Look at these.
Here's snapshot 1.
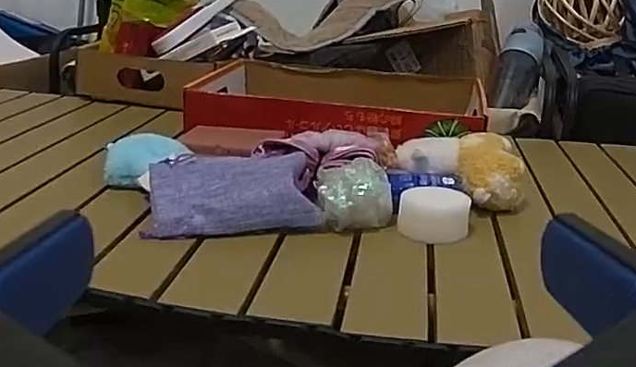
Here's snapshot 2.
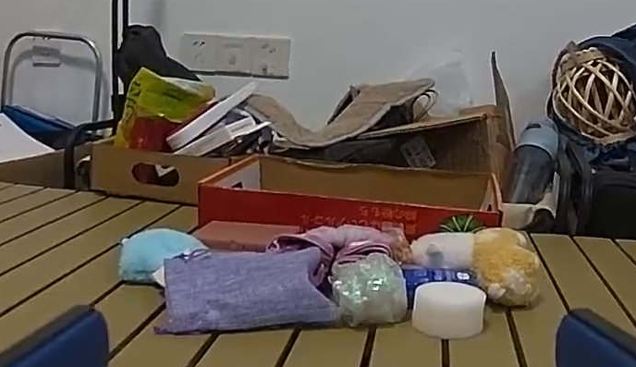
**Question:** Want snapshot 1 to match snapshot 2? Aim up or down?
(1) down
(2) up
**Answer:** (2)

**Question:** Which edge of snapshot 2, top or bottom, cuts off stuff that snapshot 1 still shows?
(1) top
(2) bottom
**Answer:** (2)

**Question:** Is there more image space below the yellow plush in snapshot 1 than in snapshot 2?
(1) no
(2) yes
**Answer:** (2)

